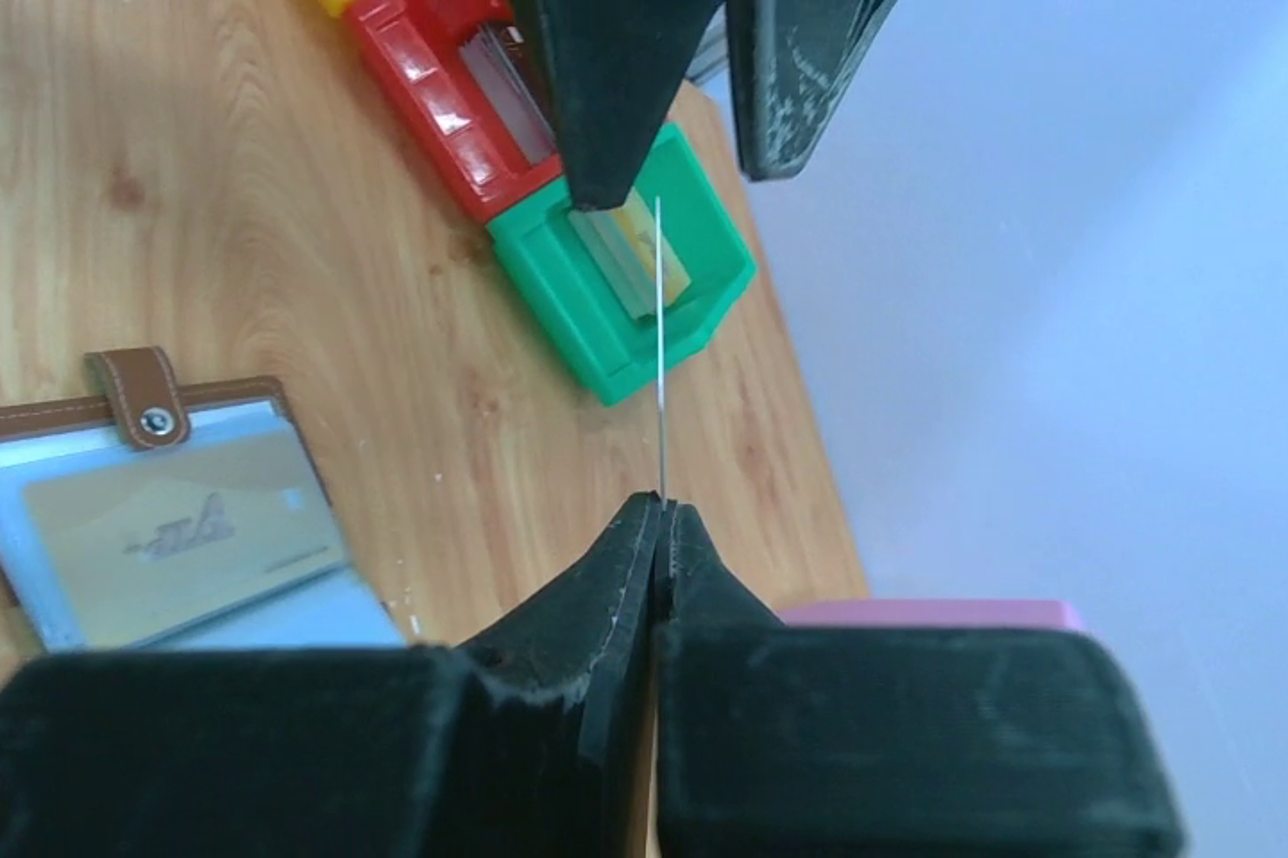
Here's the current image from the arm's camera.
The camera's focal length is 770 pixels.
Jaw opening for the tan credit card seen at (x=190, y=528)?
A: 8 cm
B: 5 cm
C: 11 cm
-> B
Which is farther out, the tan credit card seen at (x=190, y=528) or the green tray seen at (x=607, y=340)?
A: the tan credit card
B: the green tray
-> B
